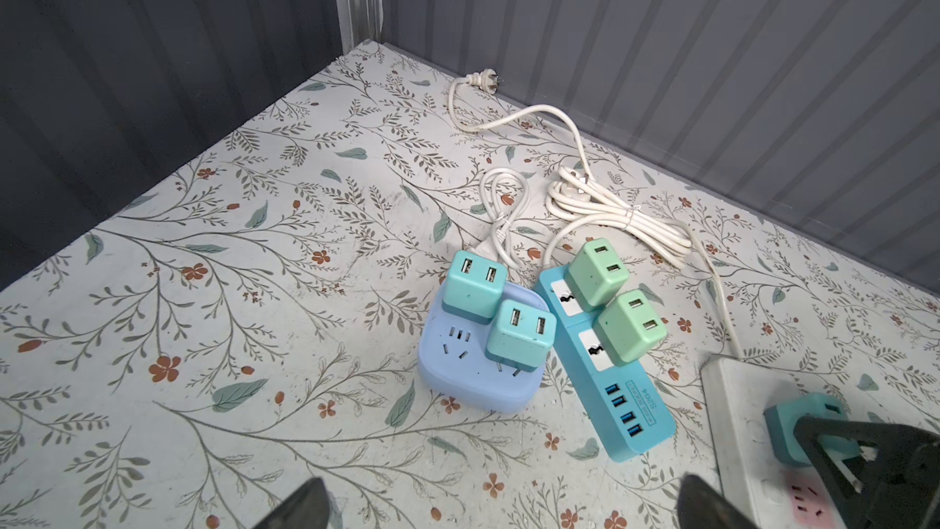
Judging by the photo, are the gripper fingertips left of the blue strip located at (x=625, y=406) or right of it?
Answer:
Left.
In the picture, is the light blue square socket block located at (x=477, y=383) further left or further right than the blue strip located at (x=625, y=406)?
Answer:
Left.
